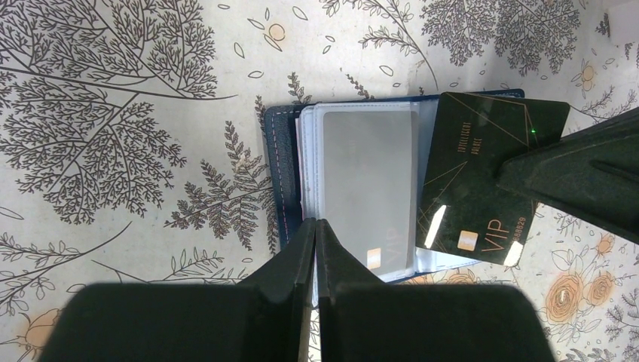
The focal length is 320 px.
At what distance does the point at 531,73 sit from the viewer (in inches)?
7.82

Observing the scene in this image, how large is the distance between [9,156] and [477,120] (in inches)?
7.66

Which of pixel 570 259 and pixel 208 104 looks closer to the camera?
pixel 208 104

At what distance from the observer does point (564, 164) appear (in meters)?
0.14

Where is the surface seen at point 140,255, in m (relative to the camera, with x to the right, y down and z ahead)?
(-0.080, 0.031, 0.142)

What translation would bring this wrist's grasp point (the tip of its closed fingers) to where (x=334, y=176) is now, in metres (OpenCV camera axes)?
(0.009, -0.022, 0.008)

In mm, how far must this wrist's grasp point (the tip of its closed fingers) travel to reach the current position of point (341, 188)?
23

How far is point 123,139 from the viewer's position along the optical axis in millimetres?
133

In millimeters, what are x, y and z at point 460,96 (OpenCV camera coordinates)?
(64, -40, 147)

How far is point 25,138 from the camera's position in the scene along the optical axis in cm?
12.2

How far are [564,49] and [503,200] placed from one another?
12.4 centimetres

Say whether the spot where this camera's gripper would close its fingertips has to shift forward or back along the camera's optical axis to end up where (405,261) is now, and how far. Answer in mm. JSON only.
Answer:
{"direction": "forward", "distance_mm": 33}

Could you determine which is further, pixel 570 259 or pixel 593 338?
pixel 593 338

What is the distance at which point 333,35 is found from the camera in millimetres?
154

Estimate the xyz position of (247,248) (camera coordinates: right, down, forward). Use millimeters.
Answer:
(-36, 31, 157)

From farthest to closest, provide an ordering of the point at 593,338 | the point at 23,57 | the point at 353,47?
the point at 593,338
the point at 353,47
the point at 23,57

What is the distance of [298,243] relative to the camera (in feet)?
0.36

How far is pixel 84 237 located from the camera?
0.13m

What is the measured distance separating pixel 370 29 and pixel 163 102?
0.339 feet

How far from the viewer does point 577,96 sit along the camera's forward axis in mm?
215

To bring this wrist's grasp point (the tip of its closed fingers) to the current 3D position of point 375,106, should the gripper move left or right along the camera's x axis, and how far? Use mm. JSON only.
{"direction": "right", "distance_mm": 29}

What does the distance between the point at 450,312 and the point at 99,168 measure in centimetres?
14.5

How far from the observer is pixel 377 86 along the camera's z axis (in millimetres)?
166

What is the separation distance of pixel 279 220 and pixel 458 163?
9.3 centimetres

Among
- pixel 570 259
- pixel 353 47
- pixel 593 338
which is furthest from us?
pixel 593 338

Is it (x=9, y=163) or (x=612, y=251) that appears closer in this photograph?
(x=9, y=163)

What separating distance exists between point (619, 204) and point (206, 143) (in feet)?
0.58
